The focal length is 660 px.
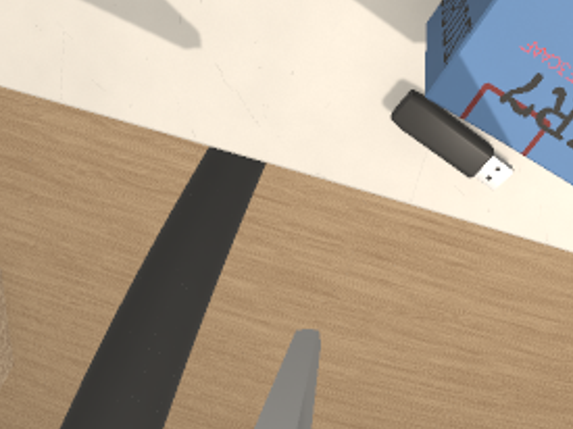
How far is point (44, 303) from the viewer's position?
1.695 meters

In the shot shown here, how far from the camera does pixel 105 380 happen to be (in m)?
0.576

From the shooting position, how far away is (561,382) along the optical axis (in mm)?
1534

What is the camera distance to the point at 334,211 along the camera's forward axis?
1367mm

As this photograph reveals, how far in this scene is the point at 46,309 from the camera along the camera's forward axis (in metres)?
1.707

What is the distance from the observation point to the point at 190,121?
27.2 centimetres

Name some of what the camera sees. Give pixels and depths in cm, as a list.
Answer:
- plug (451, 138): 24.4 cm

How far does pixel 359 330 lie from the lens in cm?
154.1

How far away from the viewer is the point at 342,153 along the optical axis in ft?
0.876
